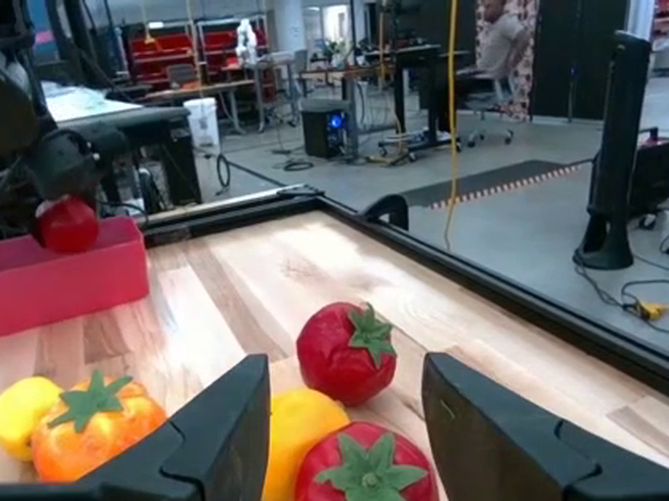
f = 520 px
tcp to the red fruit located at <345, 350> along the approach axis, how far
Roughly 20.1 centimetres.
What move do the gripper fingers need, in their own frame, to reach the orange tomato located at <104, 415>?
Left by 11.5 centimetres, down by 10.6 centimetres and forward by 14.3 centimetres.
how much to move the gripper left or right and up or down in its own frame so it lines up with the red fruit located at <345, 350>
Right by 2.1 centimetres and down by 9.5 centimetres.
